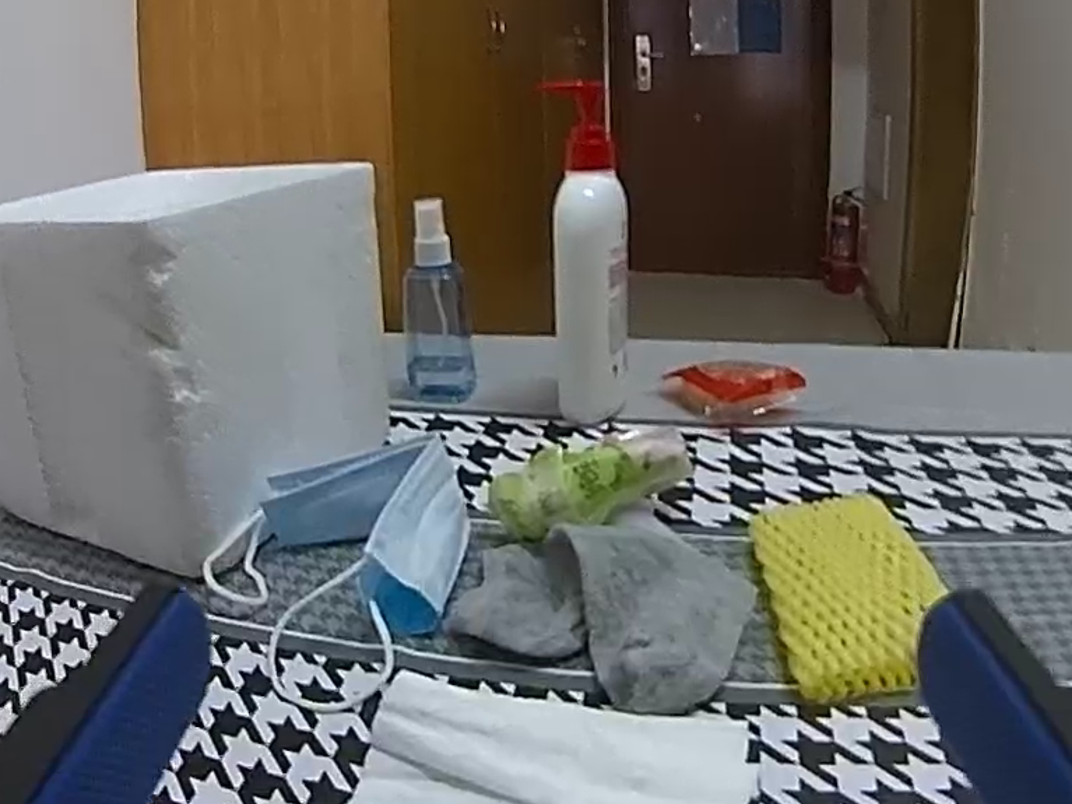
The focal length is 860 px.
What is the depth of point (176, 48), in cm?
156.2
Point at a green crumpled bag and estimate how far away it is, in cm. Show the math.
Pixel: (575, 480)
Edges: (485, 510), (686, 455)
Apparent span = sqrt((686 - 485)^2 + (510 - 455)^2) = 208 px
True span ≈ 9.3 cm
Depth = focal length * true span / apparent span = 860 * 9.3 / 208 = 38.5 cm
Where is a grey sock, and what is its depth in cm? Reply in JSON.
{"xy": [643, 613], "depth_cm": 29.0}
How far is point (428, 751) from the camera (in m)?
0.240
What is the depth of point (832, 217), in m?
3.723
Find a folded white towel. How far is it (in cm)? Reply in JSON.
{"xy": [545, 794], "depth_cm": 22.7}
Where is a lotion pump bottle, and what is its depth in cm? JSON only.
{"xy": [590, 291], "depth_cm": 48.3}
